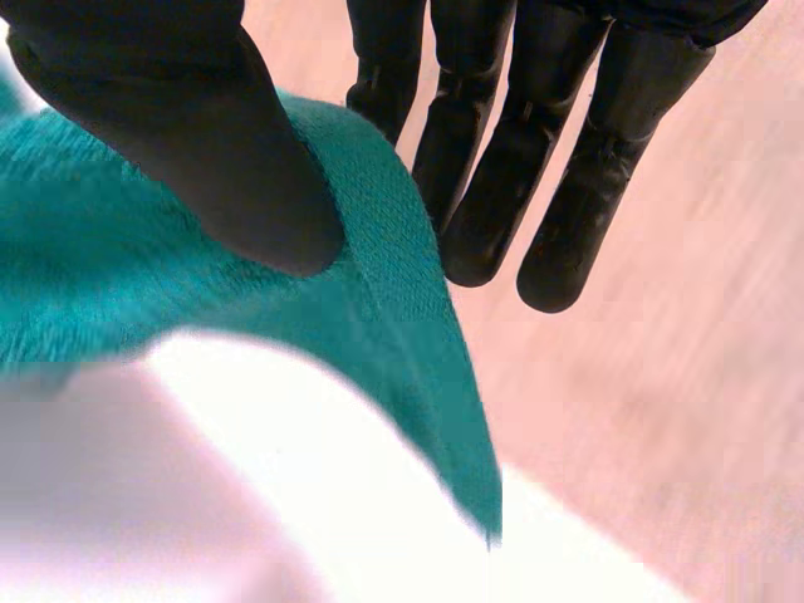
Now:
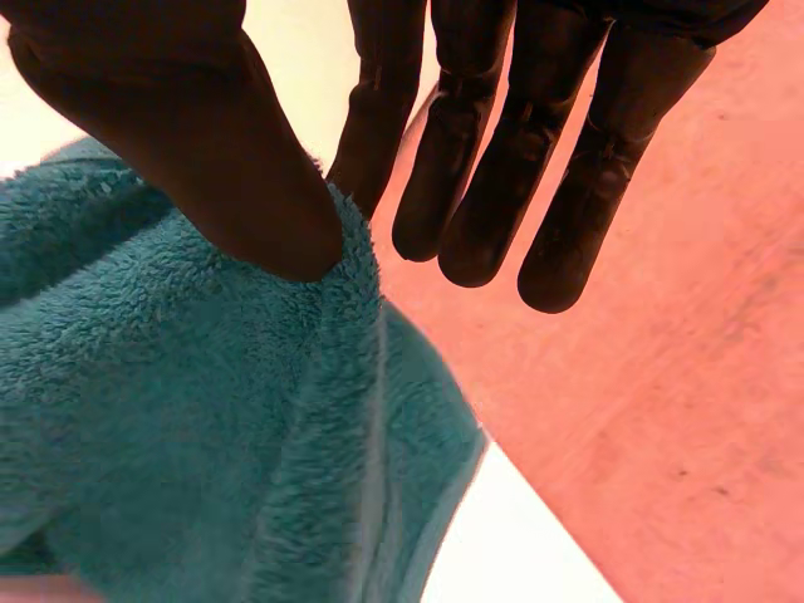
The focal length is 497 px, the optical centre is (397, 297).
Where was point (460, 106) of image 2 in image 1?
moved
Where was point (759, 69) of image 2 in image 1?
out of view
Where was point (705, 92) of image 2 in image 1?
out of view
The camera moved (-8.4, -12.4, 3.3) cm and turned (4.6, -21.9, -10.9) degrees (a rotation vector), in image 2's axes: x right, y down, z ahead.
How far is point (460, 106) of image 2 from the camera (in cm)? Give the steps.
Same point in image 1: it moved, so can't triangulate
Estimated depth ≈ 13.8 cm
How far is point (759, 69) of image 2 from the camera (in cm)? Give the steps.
Same point in image 1: out of view, so can't triangulate
Estimated depth ≈ 54.6 cm
